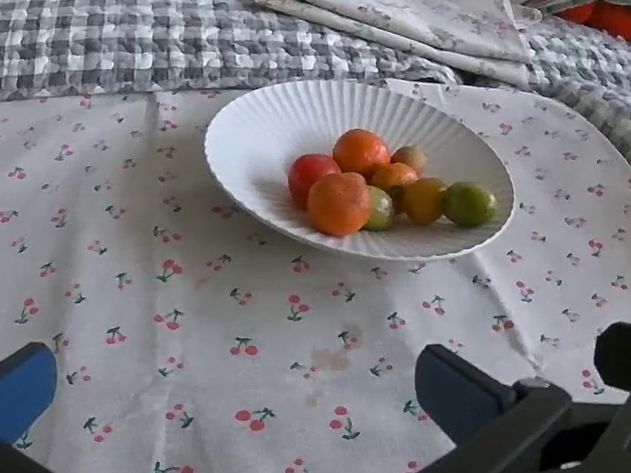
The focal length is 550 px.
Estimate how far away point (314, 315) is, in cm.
30.7
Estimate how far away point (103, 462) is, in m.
0.23
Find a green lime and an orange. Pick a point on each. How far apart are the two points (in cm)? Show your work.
Green lime: pixel (467, 203), depth ≈ 31.9 cm
Orange: pixel (339, 200), depth ≈ 31.0 cm
Offset in the image plane ≈ 8.3 cm
Depth offset = 31.9 − 31.0 = 0.9 cm
Straight-line distance = √(offset in the image plane² + depth offset²) = √(8.3² + 0.9²) = 8.3 cm
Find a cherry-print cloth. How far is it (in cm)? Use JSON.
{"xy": [228, 357], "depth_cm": 28.1}
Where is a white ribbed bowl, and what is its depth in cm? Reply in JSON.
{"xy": [265, 129], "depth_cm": 40.8}
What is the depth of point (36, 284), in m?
0.31
